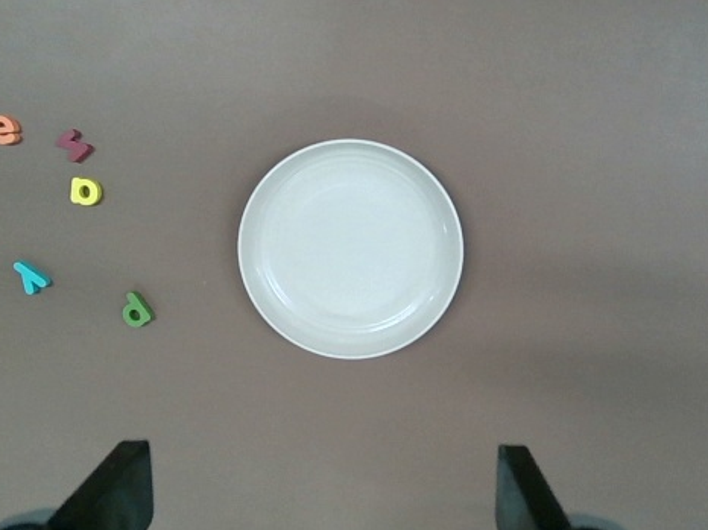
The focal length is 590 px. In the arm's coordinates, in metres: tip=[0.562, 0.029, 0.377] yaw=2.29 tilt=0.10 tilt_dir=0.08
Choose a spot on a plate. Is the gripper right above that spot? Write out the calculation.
Plate: at (350, 245)
Spot straight below the gripper: (376, 230)
Error right in the image ≈ -0.024 m
Error up in the image ≈ -0.014 m
Image right, in the arm's axes = (cos(yaw), sin(yaw)) = (cos(2.29), sin(2.29)) = (-0.659, 0.752)
Image up, in the arm's axes = (-sin(yaw), cos(yaw)) = (-0.752, -0.659)
Move = error right × image right + error up × image up = -0.024 × (-0.659, 0.752) + (-0.014) × (-0.752, -0.659) = (0.026, -0.009) m
Goal = tip + move = (0.562, 0.029) + (0.026, -0.009) = (0.588, 0.020) m
Length of the move = √(0.026² + (-0.009)²) = 0.028 m
Lined up (within 0.02 m)? 0.028 ≥ 0.02, so no
